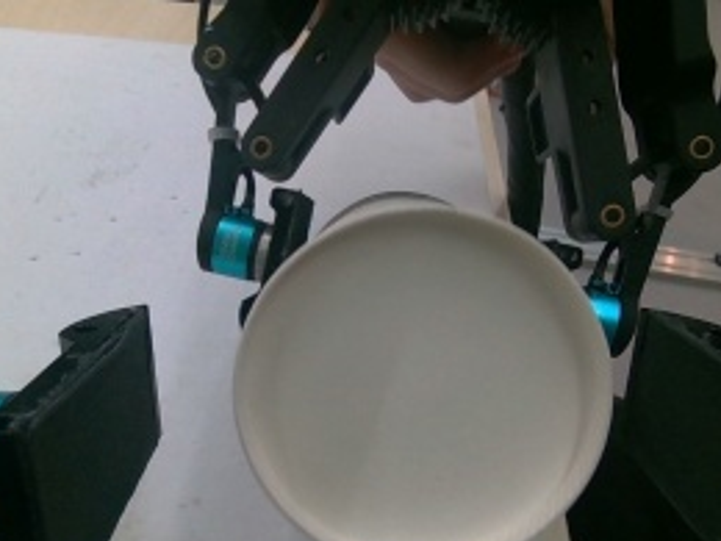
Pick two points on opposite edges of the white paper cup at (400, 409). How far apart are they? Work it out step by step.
Actual span ≈ 5.0 cm
Edges: (291, 519), (552, 258)
Apparent span = √((552 - 291)² + (519 - 258)²) = 369 px
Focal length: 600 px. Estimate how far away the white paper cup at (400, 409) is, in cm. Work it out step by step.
Distance = focal length × actual span / apparent span = 600 × 5.0 / 369 = 8.1 cm
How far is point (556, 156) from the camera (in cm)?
14.2
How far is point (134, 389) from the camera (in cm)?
9.3
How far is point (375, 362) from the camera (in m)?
0.082
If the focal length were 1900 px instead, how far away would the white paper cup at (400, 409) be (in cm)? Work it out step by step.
Distance = focal length × actual span / apparent span = 1900 × 5.0 / 369 = 25.7 cm
